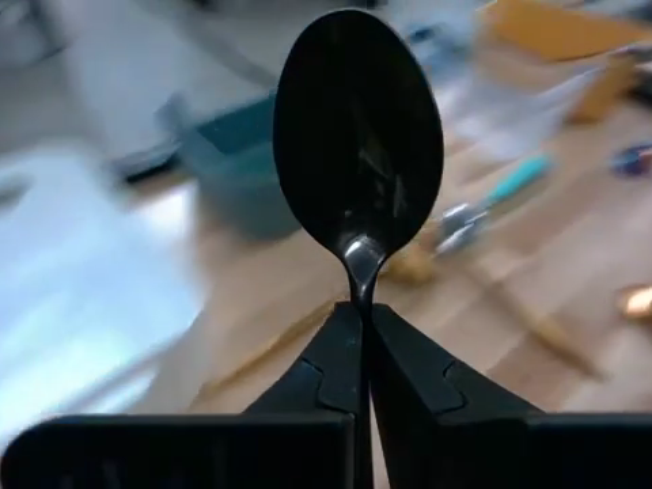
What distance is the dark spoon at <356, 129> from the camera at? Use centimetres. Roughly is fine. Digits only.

11

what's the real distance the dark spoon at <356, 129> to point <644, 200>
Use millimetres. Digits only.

460

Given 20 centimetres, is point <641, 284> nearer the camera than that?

Nope.

